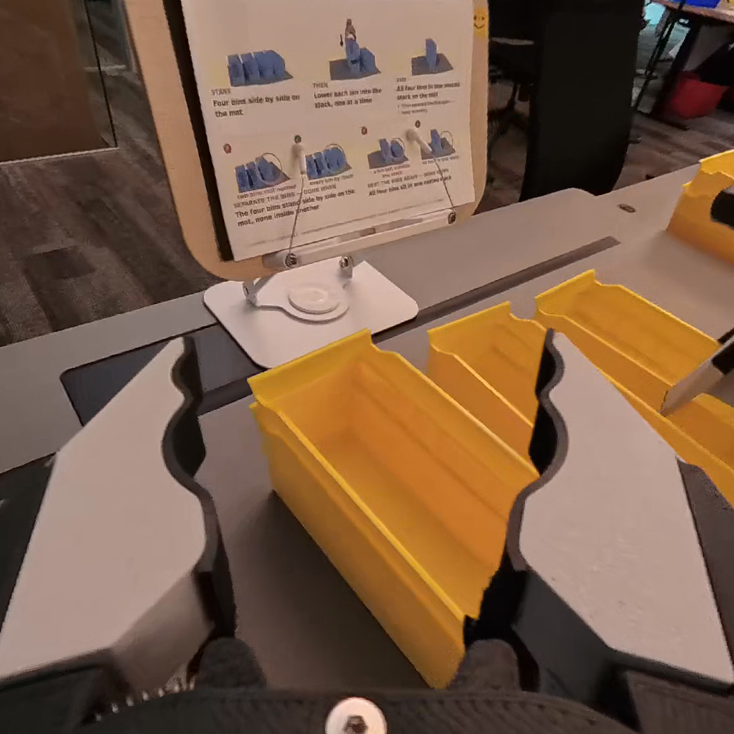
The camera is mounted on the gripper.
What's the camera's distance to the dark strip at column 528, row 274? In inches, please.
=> 29.0 in
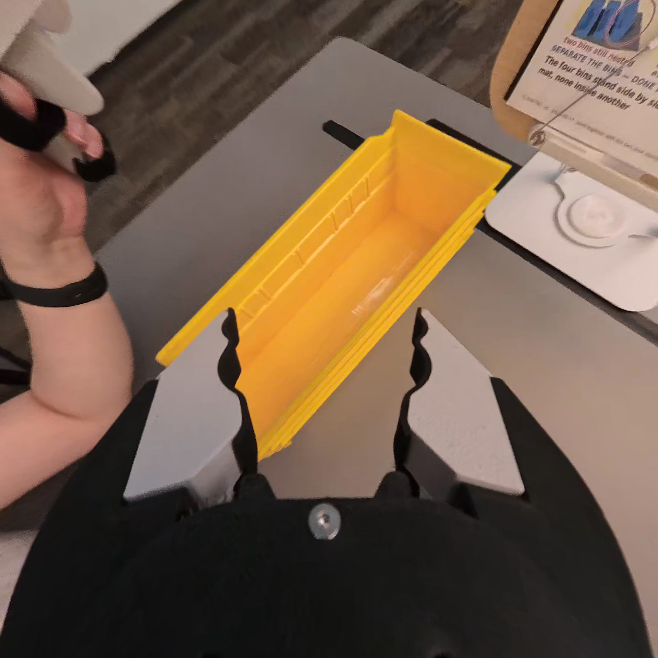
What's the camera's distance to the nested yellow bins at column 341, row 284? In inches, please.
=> 12.8 in
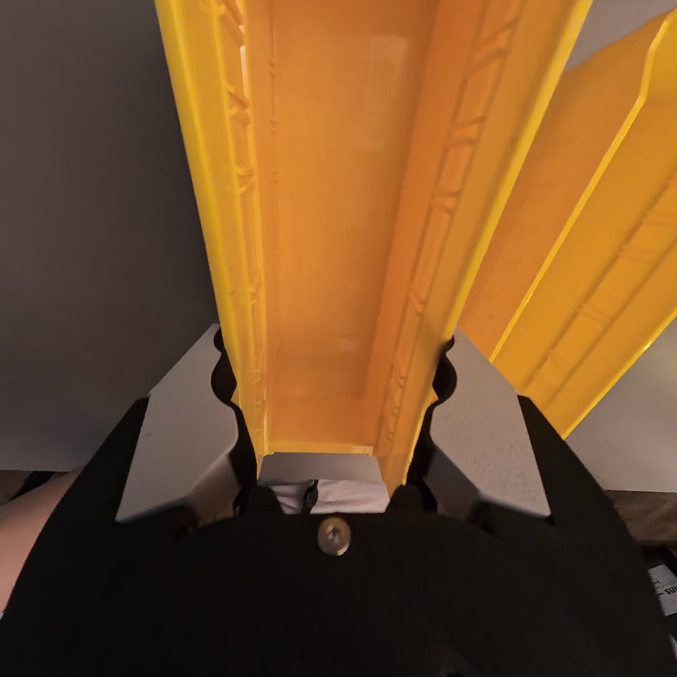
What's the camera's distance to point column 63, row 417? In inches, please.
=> 12.9 in
